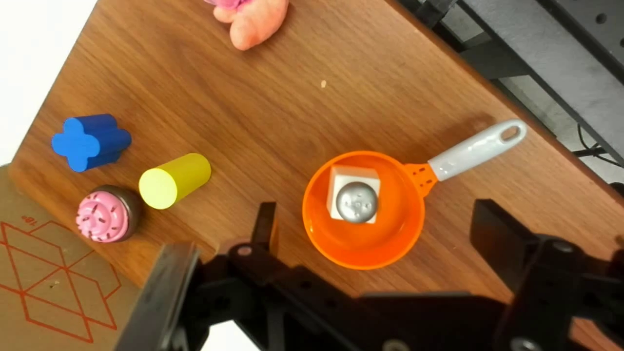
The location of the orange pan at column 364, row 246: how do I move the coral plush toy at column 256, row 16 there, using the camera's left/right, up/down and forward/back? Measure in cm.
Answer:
right 8.1, down 16.7, forward 4.8
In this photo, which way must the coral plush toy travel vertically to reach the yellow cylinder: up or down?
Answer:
down
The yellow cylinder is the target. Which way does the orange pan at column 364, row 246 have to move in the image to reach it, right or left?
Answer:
left
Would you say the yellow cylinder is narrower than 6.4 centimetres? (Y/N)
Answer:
Y
